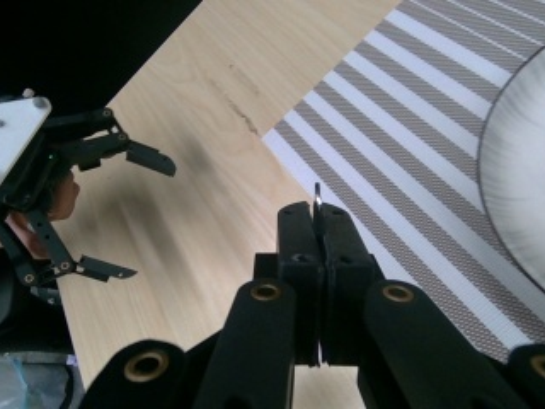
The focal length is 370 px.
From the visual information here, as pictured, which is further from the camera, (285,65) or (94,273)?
(285,65)

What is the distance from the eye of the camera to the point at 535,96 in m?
0.21

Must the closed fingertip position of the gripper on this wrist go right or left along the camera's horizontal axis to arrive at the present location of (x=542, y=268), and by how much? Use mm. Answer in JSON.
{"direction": "right", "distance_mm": 124}

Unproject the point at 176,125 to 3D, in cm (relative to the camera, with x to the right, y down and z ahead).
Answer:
(-9.8, -8.1, 37.6)

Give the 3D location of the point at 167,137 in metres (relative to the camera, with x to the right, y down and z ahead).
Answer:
(-0.107, -0.069, 0.377)

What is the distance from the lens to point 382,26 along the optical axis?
0.30m

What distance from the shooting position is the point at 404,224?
0.24 m

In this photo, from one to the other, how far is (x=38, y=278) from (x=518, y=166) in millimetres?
306

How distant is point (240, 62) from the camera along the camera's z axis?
1.182ft

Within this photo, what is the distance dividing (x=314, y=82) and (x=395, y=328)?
0.910 feet

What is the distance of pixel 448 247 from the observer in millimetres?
224

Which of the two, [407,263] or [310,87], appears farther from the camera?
[310,87]

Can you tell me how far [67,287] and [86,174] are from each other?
0.13 m

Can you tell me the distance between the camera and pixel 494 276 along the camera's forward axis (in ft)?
0.68

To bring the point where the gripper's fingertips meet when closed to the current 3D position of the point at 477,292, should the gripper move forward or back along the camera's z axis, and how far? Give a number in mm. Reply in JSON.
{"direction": "forward", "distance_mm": 97}

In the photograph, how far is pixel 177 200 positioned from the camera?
1.127ft

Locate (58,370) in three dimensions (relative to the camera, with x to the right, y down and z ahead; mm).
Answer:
(-698, 543, 1199)

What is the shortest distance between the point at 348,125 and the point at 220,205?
124 millimetres

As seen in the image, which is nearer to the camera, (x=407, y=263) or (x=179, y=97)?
(x=407, y=263)

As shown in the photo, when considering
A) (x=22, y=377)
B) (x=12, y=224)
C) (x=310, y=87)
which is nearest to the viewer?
(x=12, y=224)

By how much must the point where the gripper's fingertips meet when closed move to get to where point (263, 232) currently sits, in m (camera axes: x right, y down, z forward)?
(-0.016, 0.015, 0.177)

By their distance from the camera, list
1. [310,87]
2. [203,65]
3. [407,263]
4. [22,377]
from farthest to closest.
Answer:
1. [22,377]
2. [203,65]
3. [310,87]
4. [407,263]

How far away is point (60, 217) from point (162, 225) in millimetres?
83

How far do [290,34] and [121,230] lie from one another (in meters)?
0.25

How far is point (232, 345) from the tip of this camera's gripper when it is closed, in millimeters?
58

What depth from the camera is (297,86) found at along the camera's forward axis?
31.9cm

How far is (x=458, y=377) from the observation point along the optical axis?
52mm
